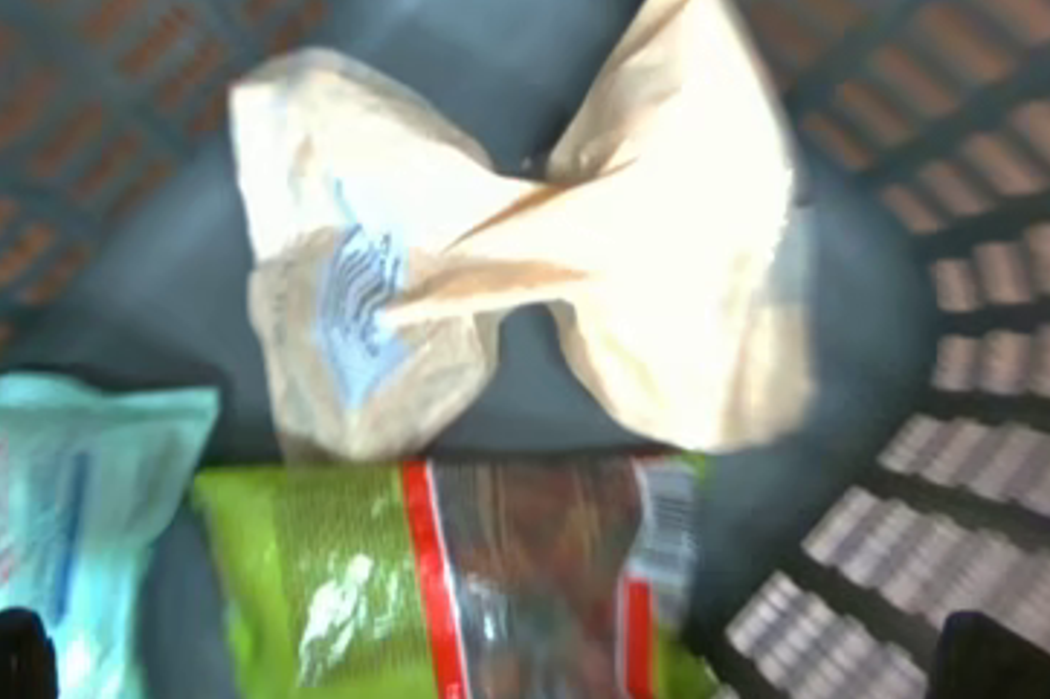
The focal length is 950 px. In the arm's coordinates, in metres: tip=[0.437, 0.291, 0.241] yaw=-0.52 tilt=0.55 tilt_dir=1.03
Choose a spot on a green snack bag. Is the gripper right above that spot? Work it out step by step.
Green snack bag: at (456, 590)
Spot straight below the gripper: (460, 500)
Gap right in the picture ≈ 0.000 m
Gap up in the picture ≈ -0.026 m
Picture right, in the arm's axes = (cos(yaw), sin(yaw)) = (cos(-0.52), sin(-0.52)) = (0.868, -0.497)
Picture up, in the arm's axes = (-sin(yaw), cos(yaw)) = (0.497, 0.868)
Move = gap right × picture right + gap up × picture up = 0.000 × (0.868, -0.497) + (-0.026) × (0.497, 0.868) = (-0.013, -0.023) m
New position = tip + move = (0.437, 0.291) + (-0.013, -0.023) = (0.424, 0.268) m
Distance to move = √((-0.013)² + (-0.023)²) = 0.026 m
Lined up (within 0.02 m)? 0.026 ≥ 0.02, so no
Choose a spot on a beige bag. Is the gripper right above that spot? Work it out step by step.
Beige bag: at (630, 242)
Spot straight below the gripper: (460, 500)
Gap right in the picture ≈ 0.047 m
Gap up in the picture ≈ 0.074 m
Picture right, in the arm's axes = (cos(yaw), sin(yaw)) = (cos(-0.52), sin(-0.52)) = (0.868, -0.497)
Picture up, in the arm's axes = (-sin(yaw), cos(yaw)) = (0.497, 0.868)
Move = gap right × picture right + gap up × picture up = 0.047 × (0.868, -0.497) + 0.074 × (0.497, 0.868) = (0.078, 0.041) m
New position = tip + move = (0.437, 0.291) + (0.078, 0.041) = (0.515, 0.332) m
Distance to move = √(0.078² + 0.041²) = 0.088 m
Lined up (within 0.02 m)? 0.088 ≥ 0.02, so no
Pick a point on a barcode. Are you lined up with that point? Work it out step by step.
Barcode: at (662, 555)
Spot straight below the gripper: (460, 500)
Gap right in the picture ≈ 0.061 m
Gap up in the picture ≈ -0.017 m
Picture right, in the arm's axes = (cos(yaw), sin(yaw)) = (cos(-0.52), sin(-0.52)) = (0.868, -0.497)
Picture up, in the arm's axes = (-sin(yaw), cos(yaw)) = (0.497, 0.868)
Move = gap right × picture right + gap up × picture up = 0.061 × (0.868, -0.497) + (-0.017) × (0.497, 0.868) = (0.044, -0.045) m
New position = tip + move = (0.437, 0.291) + (0.044, -0.045) = (0.481, 0.246) m
Distance to move = √(0.044² + (-0.045)²) = 0.063 m
Lined up (within 0.02 m)? 0.063 ≥ 0.02, so no
